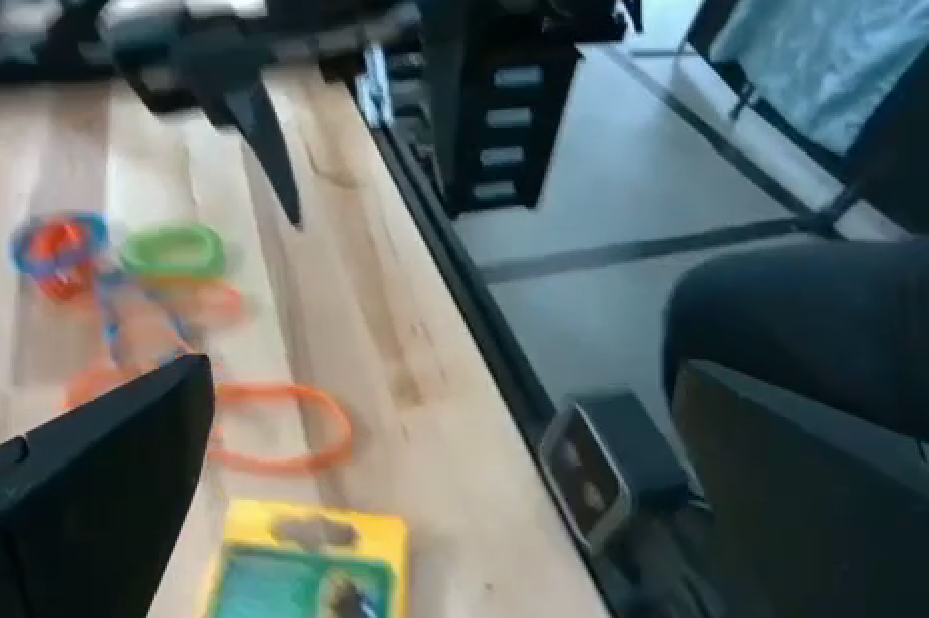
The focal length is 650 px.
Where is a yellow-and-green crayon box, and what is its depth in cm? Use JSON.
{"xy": [310, 562], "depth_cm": 23.7}
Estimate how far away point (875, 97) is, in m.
1.816
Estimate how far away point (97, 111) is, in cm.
47.8
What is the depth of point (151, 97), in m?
0.284
